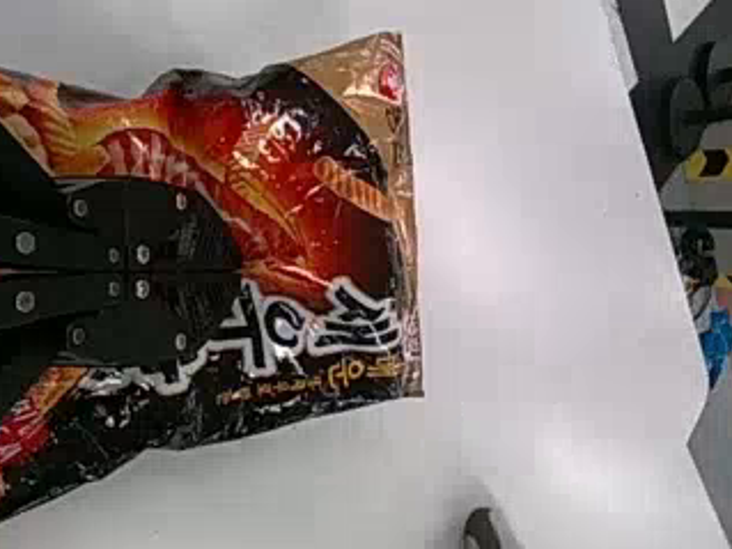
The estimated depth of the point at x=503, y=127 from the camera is 33.5cm.
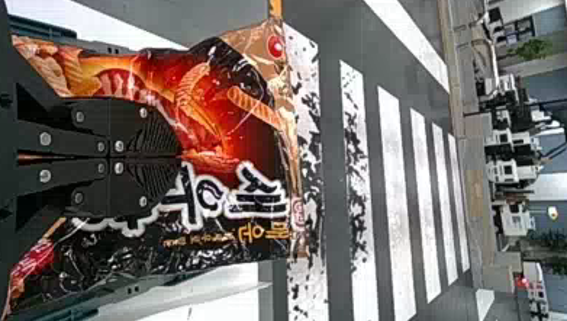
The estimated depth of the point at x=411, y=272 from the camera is 319.0cm.
